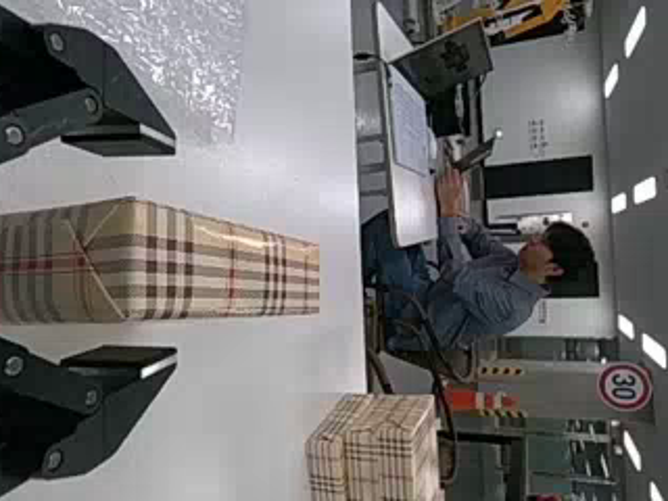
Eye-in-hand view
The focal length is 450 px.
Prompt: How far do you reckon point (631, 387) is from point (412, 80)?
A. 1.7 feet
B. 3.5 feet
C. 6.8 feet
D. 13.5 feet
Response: D

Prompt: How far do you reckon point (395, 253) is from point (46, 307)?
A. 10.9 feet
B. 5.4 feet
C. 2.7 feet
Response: B

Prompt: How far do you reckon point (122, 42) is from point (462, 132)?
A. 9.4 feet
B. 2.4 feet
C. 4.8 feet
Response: C

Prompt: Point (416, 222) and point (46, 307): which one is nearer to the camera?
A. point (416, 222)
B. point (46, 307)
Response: B

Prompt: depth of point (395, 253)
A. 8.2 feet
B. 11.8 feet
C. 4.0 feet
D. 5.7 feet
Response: D

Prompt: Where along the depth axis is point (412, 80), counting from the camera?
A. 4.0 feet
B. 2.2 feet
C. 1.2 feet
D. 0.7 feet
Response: A

